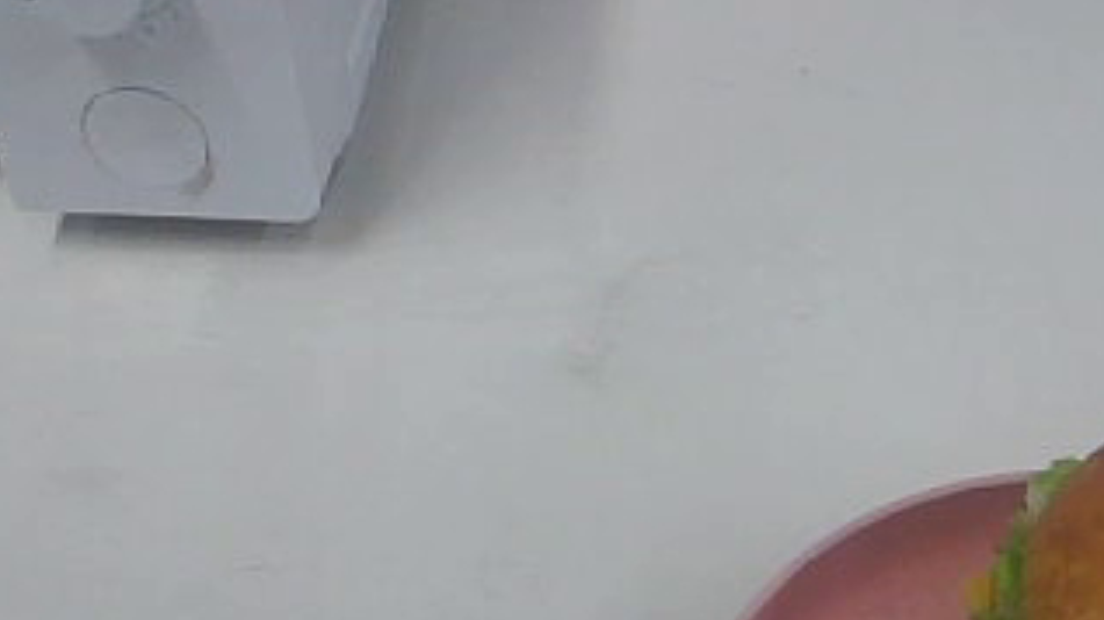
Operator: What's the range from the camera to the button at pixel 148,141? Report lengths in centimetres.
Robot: 49.9
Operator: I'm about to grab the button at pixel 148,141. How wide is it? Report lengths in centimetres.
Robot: 3.6
